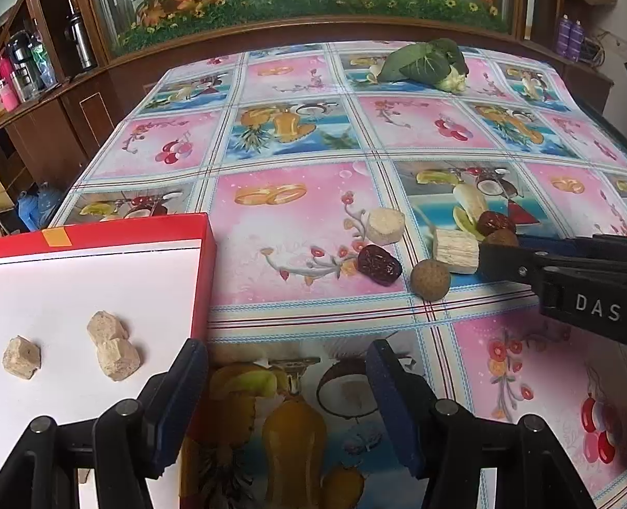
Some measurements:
[request] Guess how far the spot at (521, 392) is from the lens. (Unit: centimeters) Roughly is fine. Spell it out.
[reply] thirteen centimetres
[request] What's the distance to the spot at (132, 42) from the camera position? (Unit: centimeters) Roughly is fine. Spell it out.
[reply] ninety-four centimetres
[request] Camera distance of the spot at (457, 355)? (Unit: centimeters) Roughly is fine. Spell it out.
[reply] fifteen centimetres
